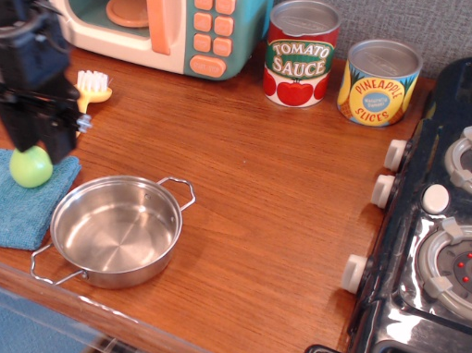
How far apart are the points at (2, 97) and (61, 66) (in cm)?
5.3
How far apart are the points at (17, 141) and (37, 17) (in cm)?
10.9
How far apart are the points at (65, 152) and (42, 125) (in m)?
0.035
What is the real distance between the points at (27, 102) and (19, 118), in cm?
2.7
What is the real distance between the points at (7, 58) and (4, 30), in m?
0.024
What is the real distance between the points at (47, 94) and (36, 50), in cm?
3.2
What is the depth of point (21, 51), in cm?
38.2
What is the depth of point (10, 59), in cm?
38.9
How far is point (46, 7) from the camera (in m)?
0.397
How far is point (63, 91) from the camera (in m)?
0.394
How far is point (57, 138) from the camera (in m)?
0.415
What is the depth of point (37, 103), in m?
0.420
